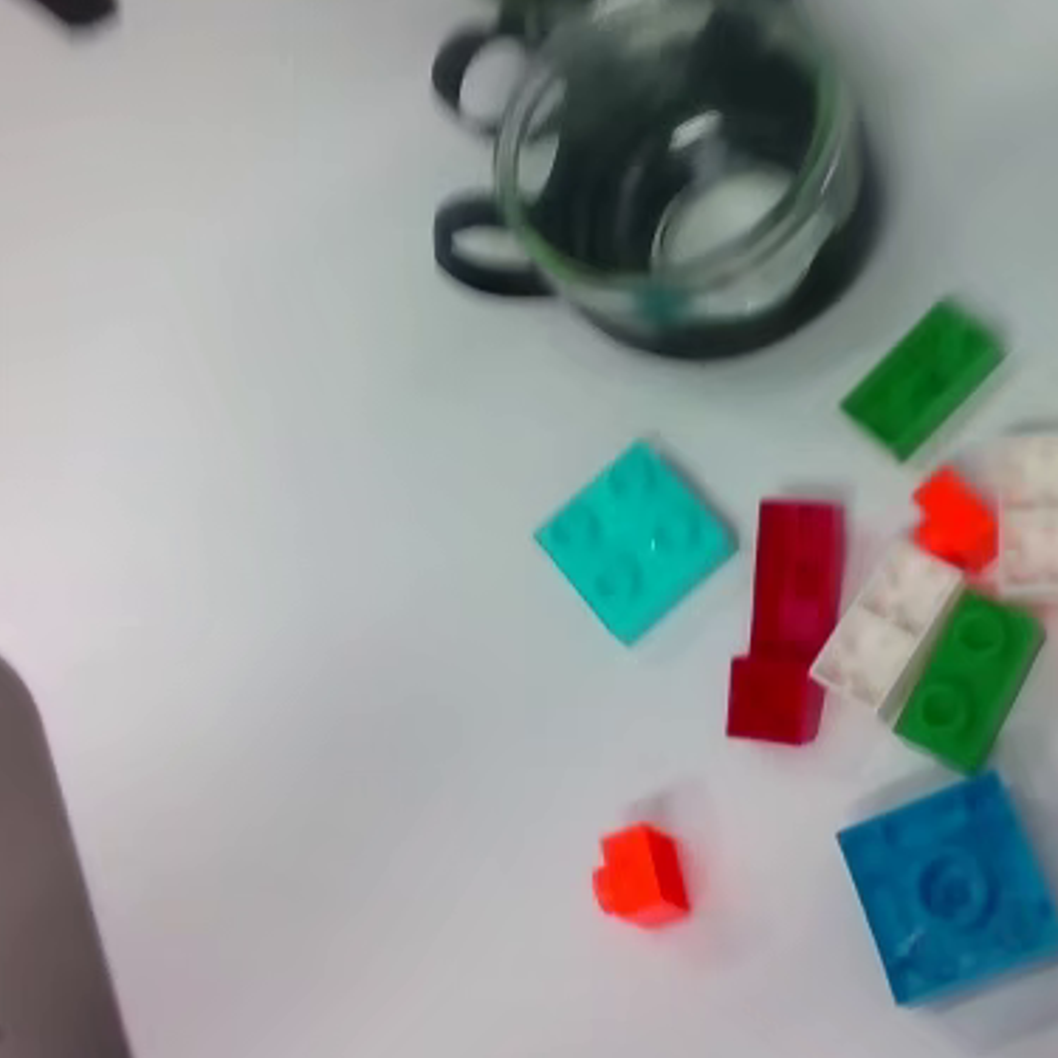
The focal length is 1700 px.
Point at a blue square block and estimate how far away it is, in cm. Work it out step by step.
Position in the image: (960, 907)
Edges: (921, 799), (985, 977)
Apparent size = sqrt((985 - 921)^2 + (977 - 799)^2) = 189 px
Real size ≈ 3.1 cm
Distance = focal length * real size / apparent size = 1700 * 3.1 / 189 = 27.9 cm
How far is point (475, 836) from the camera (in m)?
0.345
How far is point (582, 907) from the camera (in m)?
0.330
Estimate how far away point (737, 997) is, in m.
0.313
